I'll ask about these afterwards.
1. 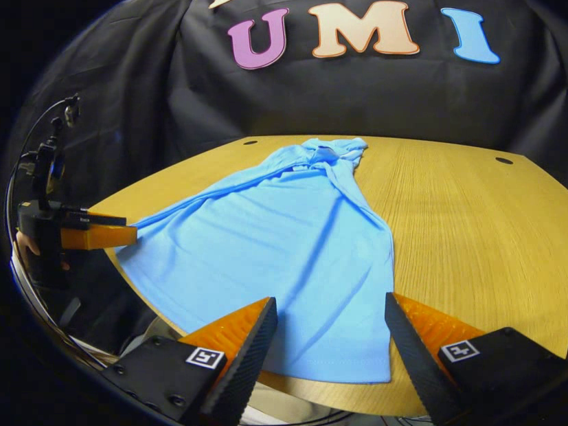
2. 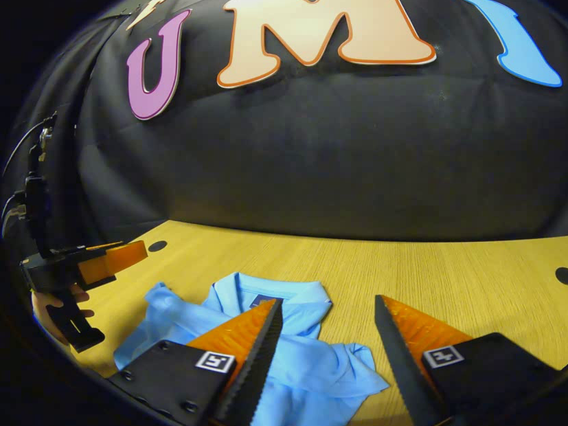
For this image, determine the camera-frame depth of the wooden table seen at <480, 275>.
Around 21.3 centimeters.

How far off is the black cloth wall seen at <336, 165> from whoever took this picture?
Around 33.5 centimeters.

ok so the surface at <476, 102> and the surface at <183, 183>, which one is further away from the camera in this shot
The surface at <183, 183>.

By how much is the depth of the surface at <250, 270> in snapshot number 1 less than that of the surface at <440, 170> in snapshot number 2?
5.6 centimeters.

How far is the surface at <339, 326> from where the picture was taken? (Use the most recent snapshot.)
Around 22.1 centimeters.

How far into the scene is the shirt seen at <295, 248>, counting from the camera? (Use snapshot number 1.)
Around 22.8 centimeters.

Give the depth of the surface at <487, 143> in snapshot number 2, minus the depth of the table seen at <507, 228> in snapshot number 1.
4.2 centimeters.

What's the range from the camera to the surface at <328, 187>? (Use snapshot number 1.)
Around 32.9 centimeters.

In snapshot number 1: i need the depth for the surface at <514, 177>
Around 26.6 centimeters.

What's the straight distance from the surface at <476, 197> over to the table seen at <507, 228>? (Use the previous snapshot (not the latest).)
Around 9.2 centimeters.

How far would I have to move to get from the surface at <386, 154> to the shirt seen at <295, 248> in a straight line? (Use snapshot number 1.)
Around 39.3 centimeters.

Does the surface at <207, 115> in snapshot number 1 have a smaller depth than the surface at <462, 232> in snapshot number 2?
No.

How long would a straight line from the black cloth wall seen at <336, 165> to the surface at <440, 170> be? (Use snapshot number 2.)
Around 16.9 centimeters.

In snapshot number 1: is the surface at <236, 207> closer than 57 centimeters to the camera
Yes.

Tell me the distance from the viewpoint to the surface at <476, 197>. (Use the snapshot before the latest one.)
Around 23.9 centimeters.

